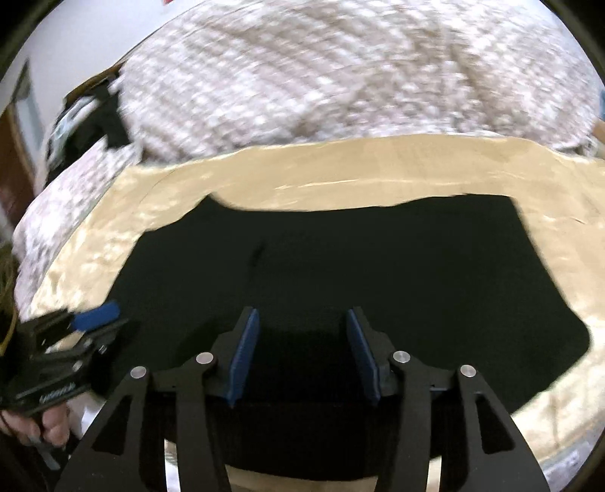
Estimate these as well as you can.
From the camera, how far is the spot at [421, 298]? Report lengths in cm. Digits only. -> 13
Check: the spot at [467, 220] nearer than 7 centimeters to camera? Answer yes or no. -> no
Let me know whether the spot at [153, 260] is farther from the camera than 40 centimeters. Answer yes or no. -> no
